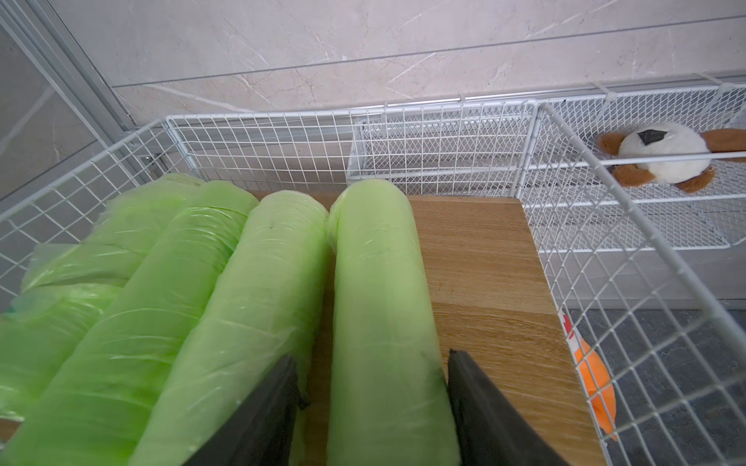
Camera depth of the brown-and-white plush toy at <659, 139> relative to the palest roll at <257, 324>: farther.
If the robot picked up the brown-and-white plush toy at <659, 139>, it would carry it to the lime green roll at <392, 424> by moving it to the left in the frame.
The translation of the lime green roll at <392, 424> that puts it where the palest roll at <257, 324> is, in camera coordinates, is 5.0 centimeters left, 1.5 centimeters up and 2.9 centimeters forward.
Toward the brown-and-white plush toy at <659, 139>, the palest roll at <257, 324> must move in the image in this vertical direction: up.
